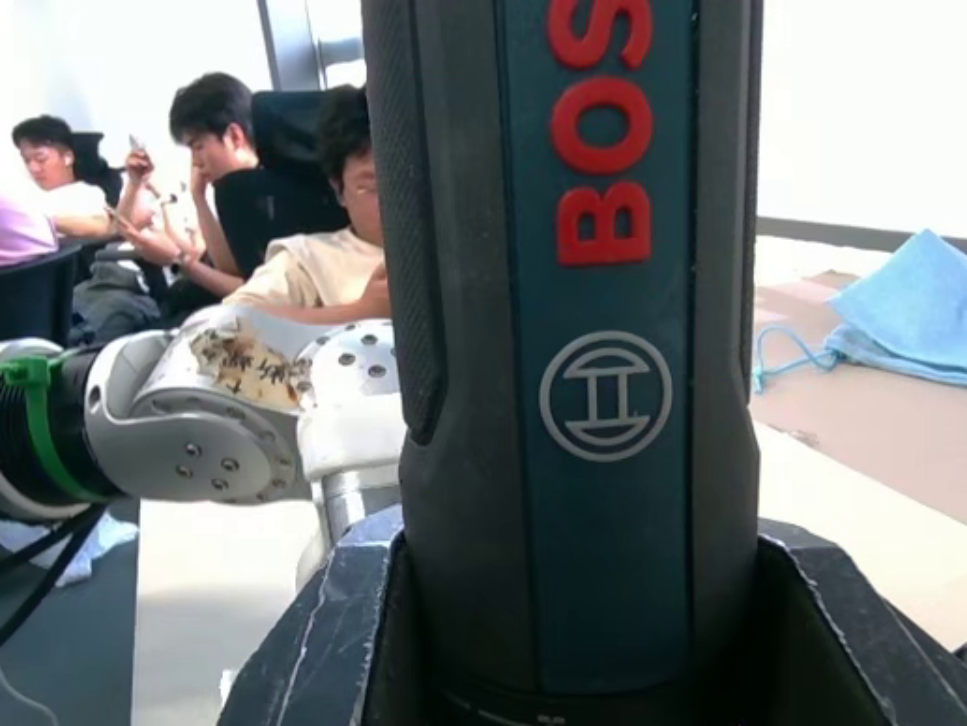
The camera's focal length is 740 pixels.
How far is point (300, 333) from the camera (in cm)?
25.6
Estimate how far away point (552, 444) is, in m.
0.064
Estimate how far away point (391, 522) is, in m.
0.081
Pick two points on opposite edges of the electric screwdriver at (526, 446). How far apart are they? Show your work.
Actual size ≈ 3.3 cm
Edges: (404, 446), (754, 446)
Size in the image = 754 − 404 = 350 px
